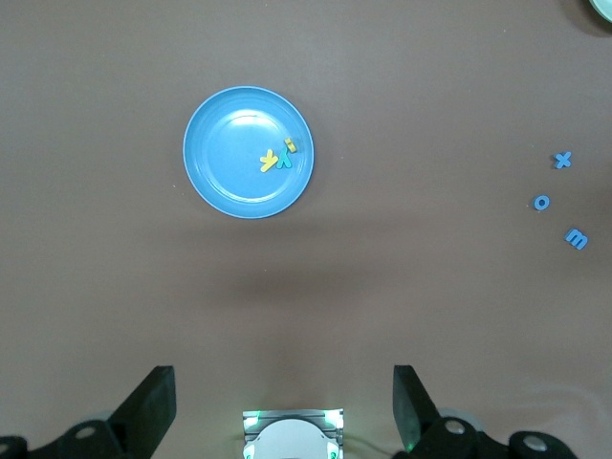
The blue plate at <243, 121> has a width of 19.7 cm.
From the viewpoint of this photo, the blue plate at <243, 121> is 56.8 cm away.
